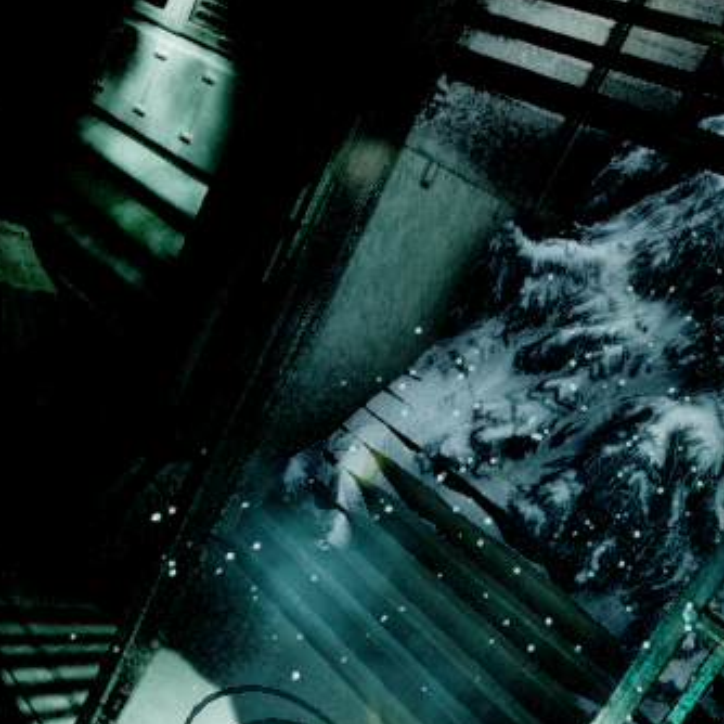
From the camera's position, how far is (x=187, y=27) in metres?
4.21

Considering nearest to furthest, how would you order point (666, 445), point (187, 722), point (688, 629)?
point (688, 629) → point (187, 722) → point (666, 445)

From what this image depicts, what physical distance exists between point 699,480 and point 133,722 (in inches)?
115

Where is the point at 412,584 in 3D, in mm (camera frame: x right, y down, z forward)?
(291, 1263, 4013)

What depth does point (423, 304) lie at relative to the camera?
4685mm

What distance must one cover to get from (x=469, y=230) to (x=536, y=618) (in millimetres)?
2423

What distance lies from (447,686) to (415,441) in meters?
1.49

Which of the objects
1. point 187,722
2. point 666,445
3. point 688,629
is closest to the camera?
point 688,629

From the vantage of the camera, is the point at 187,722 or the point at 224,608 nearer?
the point at 187,722

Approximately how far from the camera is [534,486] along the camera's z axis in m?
4.18

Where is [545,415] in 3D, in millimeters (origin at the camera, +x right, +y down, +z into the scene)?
(1149, 327, 4360)

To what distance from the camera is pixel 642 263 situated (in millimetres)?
4525

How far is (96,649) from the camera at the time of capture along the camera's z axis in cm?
317

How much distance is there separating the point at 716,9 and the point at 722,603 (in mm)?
4756

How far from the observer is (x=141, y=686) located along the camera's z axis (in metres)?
3.11

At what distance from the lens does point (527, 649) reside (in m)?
3.77

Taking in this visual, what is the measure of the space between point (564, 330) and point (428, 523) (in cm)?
152

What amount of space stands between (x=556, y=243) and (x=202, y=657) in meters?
3.60

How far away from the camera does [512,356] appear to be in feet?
15.5

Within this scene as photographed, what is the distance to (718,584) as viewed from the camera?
2.54m

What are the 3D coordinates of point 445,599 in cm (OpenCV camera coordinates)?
(46, 131, 391)

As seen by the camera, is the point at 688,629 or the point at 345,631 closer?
the point at 688,629
